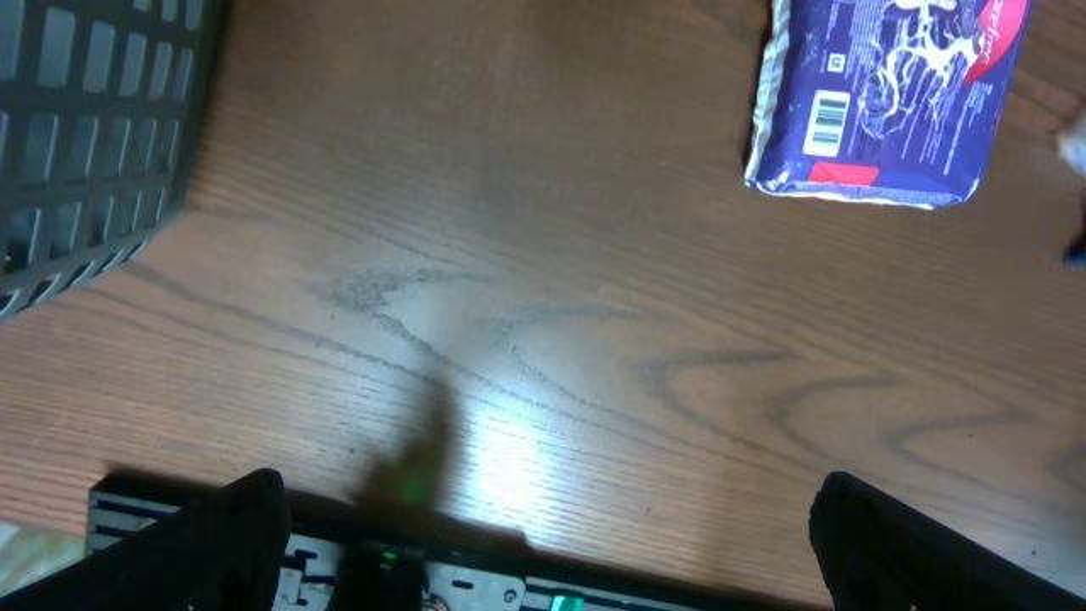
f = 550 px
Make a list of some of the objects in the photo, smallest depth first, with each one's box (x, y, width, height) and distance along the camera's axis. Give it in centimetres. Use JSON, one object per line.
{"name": "gray plastic basket", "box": [0, 0, 222, 321], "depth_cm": 22.2}
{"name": "purple plastic package", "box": [745, 0, 285, 209], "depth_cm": 30.2}

